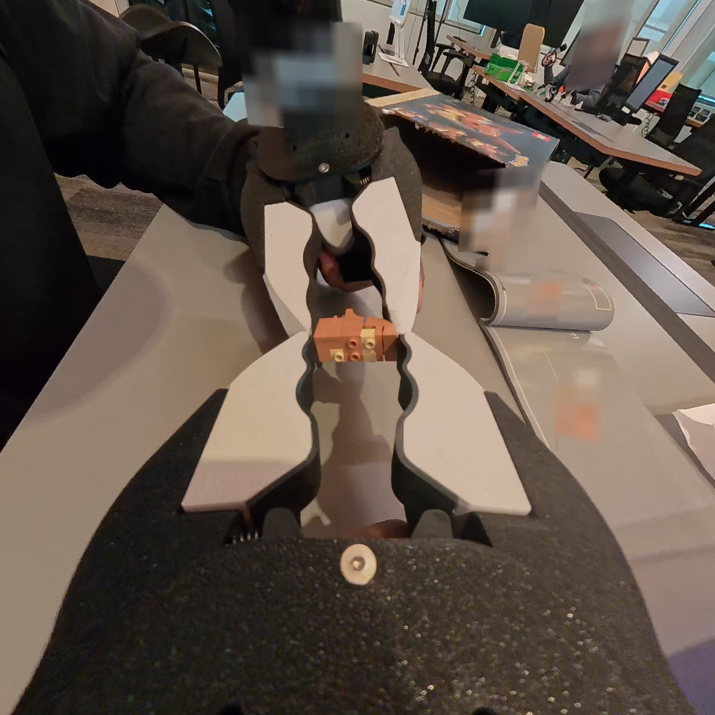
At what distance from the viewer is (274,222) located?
6.40 inches

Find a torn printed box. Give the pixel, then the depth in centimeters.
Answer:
[472, 127], 44.0 centimeters

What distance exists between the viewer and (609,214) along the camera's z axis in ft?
1.843

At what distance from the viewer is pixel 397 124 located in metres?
0.516

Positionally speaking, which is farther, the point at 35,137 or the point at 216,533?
the point at 35,137

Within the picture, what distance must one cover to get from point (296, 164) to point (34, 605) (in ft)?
0.766

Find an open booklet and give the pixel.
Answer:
[542,305]

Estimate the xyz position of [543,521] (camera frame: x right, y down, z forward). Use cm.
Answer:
(3.7, 3.3, 6.0)

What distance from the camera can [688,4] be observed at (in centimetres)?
454.3

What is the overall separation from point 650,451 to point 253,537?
30.5cm

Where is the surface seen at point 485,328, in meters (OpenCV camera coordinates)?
(0.120, -0.027, 0.282)

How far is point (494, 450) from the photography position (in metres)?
0.075

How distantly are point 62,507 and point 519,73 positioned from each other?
3961mm

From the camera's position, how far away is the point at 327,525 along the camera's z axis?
0.162m

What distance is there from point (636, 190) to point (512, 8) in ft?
12.535

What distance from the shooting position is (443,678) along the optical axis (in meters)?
0.039

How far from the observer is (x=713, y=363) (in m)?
0.329

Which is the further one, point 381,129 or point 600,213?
point 600,213
